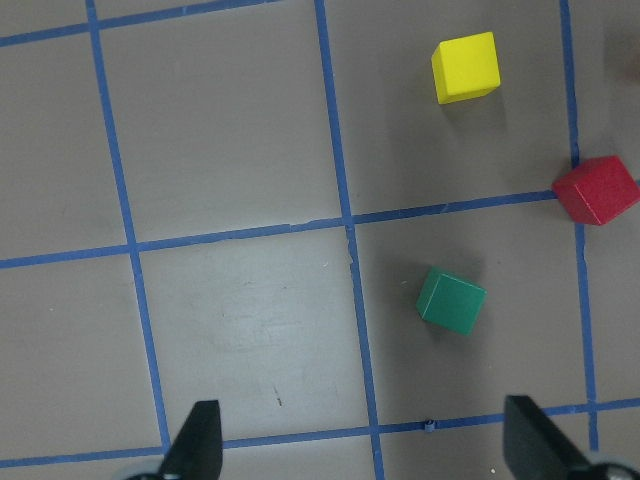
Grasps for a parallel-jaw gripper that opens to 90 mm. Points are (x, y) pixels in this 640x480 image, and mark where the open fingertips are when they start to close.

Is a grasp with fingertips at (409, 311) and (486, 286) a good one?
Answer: Yes

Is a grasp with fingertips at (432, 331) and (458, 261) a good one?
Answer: Yes

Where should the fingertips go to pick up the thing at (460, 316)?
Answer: [[417, 324], [478, 270]]

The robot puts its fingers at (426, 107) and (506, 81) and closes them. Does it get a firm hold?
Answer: Yes

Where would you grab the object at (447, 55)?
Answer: [[451, 34], [465, 111]]

